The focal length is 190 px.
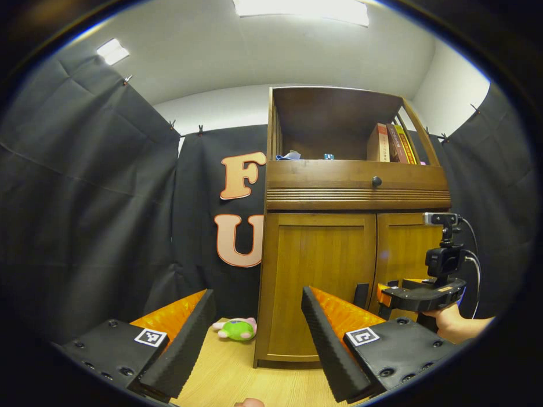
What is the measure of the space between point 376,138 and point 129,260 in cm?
120.8

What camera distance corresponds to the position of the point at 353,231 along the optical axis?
1.358 feet

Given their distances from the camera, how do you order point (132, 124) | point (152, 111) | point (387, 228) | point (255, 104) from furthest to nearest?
point (255, 104), point (152, 111), point (132, 124), point (387, 228)

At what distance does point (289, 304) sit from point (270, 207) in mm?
278

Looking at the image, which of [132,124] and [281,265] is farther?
[132,124]

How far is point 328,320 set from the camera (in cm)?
9.1

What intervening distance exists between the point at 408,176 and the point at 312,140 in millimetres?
588

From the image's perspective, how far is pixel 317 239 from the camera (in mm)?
422

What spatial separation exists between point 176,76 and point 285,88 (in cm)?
218.2

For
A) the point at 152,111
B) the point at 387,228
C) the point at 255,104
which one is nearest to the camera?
the point at 387,228

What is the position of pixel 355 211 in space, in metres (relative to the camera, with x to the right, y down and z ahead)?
(0.208, 0.021, 0.425)

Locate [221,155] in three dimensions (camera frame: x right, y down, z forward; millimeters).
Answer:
(-306, -342, 1096)

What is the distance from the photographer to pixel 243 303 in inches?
34.36

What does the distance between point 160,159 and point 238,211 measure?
579mm

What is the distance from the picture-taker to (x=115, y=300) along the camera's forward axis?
43.8cm

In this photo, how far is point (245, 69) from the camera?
1724mm

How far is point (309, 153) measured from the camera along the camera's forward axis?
35.05 inches

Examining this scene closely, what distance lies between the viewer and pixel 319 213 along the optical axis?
438 mm

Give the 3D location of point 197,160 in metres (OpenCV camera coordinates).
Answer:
(-0.471, -0.315, 1.097)

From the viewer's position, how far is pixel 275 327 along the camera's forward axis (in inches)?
14.76

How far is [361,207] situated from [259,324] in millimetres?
421

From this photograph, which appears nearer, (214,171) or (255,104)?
(214,171)

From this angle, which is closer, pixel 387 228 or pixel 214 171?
pixel 387 228
